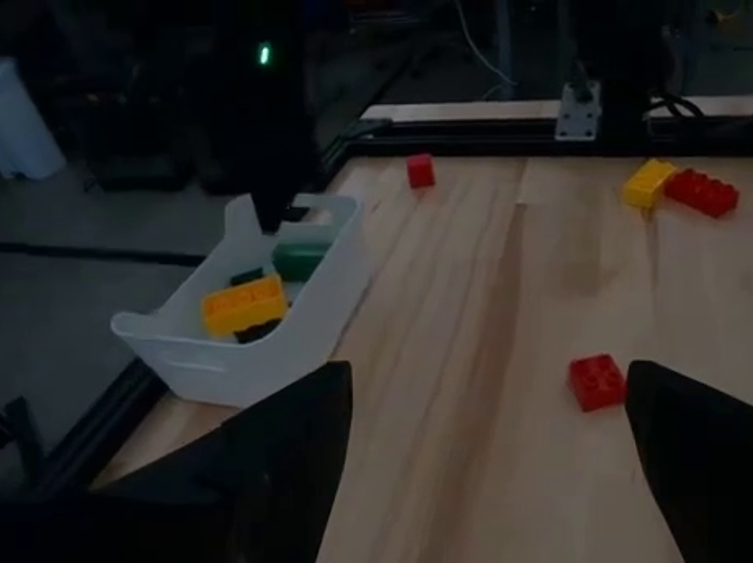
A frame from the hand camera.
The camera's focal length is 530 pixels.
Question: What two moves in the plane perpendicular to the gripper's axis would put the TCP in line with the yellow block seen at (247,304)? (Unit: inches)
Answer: 7 inches to the left and 4 inches down

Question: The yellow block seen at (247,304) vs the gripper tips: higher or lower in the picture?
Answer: higher

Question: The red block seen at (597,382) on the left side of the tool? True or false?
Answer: false

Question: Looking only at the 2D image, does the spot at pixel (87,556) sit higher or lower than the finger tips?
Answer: lower

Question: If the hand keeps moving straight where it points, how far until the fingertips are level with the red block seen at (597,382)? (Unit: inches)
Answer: about 9 inches

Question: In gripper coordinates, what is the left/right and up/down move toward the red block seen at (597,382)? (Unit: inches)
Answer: 4 inches to the right and 5 inches down

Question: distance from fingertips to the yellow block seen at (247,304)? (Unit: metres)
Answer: about 0.36 metres

